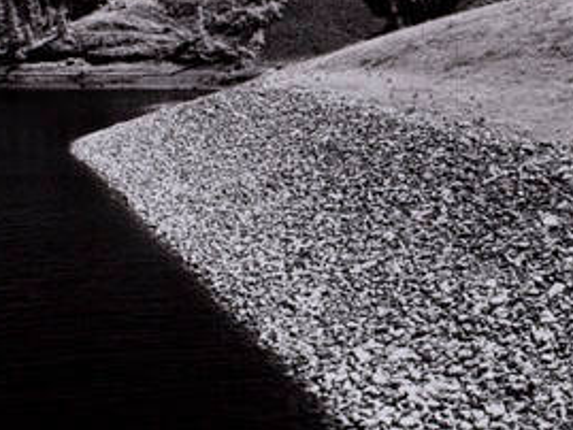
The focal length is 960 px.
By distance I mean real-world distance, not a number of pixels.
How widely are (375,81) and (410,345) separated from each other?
38.0 meters

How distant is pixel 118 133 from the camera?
73556 millimetres

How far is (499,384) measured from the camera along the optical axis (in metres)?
23.0

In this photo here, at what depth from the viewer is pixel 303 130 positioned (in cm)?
5235

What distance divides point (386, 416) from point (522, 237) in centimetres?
932

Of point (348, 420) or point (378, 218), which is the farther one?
point (378, 218)

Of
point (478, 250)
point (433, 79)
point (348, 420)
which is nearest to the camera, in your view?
point (348, 420)

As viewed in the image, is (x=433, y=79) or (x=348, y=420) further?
(x=433, y=79)

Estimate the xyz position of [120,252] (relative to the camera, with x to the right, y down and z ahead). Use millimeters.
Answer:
(-6922, 1546, 41186)

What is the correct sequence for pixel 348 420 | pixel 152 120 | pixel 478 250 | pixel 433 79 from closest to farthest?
pixel 348 420 → pixel 478 250 → pixel 433 79 → pixel 152 120

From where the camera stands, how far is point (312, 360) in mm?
27375

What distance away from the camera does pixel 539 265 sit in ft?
91.2

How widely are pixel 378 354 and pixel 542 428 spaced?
21.1 ft

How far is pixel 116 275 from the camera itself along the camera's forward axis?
37.7 m

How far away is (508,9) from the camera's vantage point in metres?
71.0

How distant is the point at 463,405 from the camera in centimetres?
2267

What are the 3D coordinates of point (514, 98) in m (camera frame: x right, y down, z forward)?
(11.80, -6.01, 48.58)

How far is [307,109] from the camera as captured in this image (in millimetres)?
56807

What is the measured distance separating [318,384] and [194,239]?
54.7 feet

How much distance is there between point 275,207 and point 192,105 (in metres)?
31.7

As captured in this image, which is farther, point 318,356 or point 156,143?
point 156,143

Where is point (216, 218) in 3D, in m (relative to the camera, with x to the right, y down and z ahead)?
(-3.12, 0.13, 43.73)

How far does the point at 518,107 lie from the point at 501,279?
2054cm
